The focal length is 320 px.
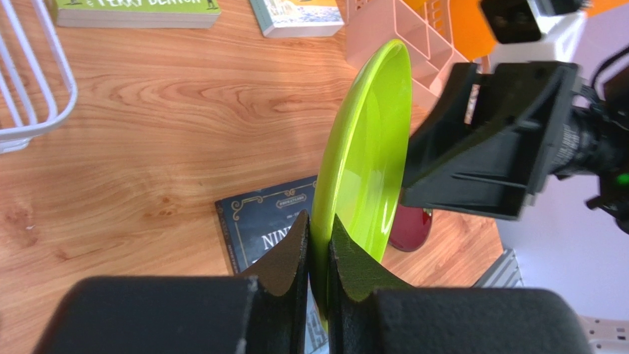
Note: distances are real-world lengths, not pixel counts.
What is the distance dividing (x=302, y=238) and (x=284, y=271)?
27 mm

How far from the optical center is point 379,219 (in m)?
0.231

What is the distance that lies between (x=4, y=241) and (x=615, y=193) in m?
0.427

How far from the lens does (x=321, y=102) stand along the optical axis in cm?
42.4

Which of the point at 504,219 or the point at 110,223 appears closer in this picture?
the point at 504,219

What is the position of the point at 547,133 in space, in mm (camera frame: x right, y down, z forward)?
(139, -26, 190)

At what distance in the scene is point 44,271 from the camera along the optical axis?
215 mm

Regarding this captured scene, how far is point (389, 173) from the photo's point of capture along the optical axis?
229 millimetres

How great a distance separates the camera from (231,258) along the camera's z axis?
0.295 metres

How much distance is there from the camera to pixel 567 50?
0.214 metres

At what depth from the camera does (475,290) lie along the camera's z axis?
3.3 cm

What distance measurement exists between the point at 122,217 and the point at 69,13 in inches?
6.07

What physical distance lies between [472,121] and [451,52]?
0.335 metres

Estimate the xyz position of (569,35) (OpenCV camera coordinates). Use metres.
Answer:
(0.167, -0.093, 0.207)

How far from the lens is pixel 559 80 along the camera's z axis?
7.25 inches

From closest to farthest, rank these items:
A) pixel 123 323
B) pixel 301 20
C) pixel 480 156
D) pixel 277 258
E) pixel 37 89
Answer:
pixel 123 323
pixel 277 258
pixel 480 156
pixel 37 89
pixel 301 20

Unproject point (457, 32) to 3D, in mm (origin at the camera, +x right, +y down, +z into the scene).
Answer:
(250, -253, 559)

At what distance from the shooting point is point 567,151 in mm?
222

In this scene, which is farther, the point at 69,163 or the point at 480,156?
the point at 69,163

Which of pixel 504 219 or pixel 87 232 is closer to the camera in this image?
pixel 504 219

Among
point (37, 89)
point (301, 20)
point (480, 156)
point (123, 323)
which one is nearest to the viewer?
point (123, 323)

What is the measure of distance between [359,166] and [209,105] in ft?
0.609
